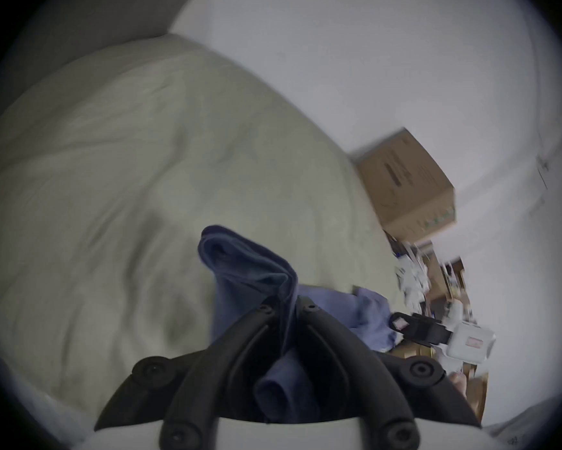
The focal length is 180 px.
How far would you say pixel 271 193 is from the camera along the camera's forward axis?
380 mm

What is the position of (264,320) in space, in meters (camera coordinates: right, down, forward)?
(-0.008, 0.044, 0.077)

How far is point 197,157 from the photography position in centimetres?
28.5

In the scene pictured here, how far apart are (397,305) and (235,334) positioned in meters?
0.810

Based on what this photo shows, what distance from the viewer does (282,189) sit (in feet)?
1.359

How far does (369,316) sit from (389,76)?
1.184 meters

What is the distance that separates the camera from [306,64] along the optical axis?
0.695 meters

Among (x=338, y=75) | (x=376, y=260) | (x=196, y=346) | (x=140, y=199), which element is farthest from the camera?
(x=338, y=75)

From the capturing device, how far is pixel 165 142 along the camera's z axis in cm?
24.8

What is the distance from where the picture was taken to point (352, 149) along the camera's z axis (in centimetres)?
115.9

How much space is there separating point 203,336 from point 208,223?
0.492 feet

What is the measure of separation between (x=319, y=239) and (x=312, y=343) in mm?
363

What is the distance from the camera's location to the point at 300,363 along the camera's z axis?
0.264ft

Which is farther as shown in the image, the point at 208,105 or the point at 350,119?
the point at 350,119

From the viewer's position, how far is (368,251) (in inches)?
24.04

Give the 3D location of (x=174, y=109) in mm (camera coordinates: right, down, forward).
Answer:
(-221, -235, 290)

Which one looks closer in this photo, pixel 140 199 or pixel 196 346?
pixel 196 346

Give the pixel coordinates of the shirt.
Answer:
(246, 269)
